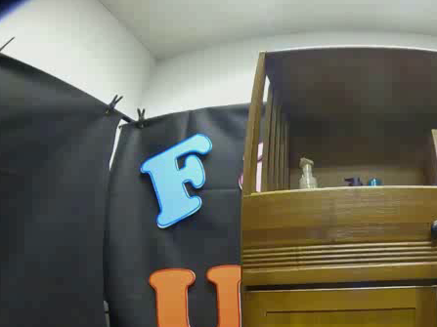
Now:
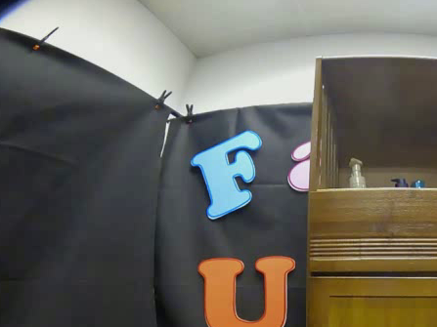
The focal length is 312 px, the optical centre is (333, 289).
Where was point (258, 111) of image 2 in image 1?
[210, 113]
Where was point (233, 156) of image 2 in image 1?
[182, 161]
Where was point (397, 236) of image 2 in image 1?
[339, 241]
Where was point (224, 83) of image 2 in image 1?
[181, 85]
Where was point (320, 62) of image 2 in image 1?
[263, 56]
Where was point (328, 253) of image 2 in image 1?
[263, 264]
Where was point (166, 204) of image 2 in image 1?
[117, 213]
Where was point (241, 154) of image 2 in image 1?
[191, 159]
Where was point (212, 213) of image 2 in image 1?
[162, 221]
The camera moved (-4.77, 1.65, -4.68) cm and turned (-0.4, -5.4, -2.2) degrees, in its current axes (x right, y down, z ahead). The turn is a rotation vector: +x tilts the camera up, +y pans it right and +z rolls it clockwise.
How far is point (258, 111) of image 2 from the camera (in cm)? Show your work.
In image 1: (210, 113)
Lens distortion: too large to triangulate
Depth ≈ 97.9 cm
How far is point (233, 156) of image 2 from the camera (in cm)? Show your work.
In image 1: (182, 161)
Lens distortion: too large to triangulate
Depth ≈ 97.1 cm
